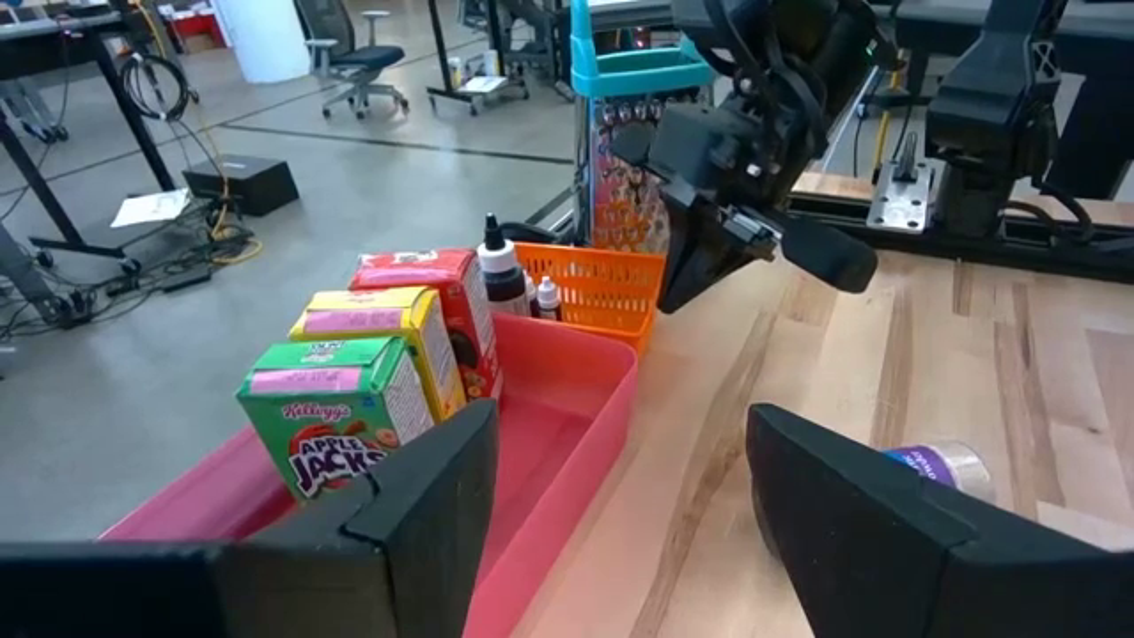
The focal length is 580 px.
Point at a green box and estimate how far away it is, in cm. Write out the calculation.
Position in the image: (332, 397)
Opposite edges: (264, 440), (409, 356)
Size in pixels = sqrt((409 - 264)^2 + (440 - 356)^2) = 168 px
Physical size ≈ 8.3 cm
Depth = focal length * physical size / size in pixels = 580 * 8.3 / 168 = 28.7 cm
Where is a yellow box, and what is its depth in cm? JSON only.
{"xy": [399, 311], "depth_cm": 30.5}
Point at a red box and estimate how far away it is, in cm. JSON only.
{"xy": [438, 268], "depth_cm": 34.5}
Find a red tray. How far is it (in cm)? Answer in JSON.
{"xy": [569, 369], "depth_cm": 39.6}
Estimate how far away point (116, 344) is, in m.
2.128
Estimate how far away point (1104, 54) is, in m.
0.647
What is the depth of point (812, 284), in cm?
52.2
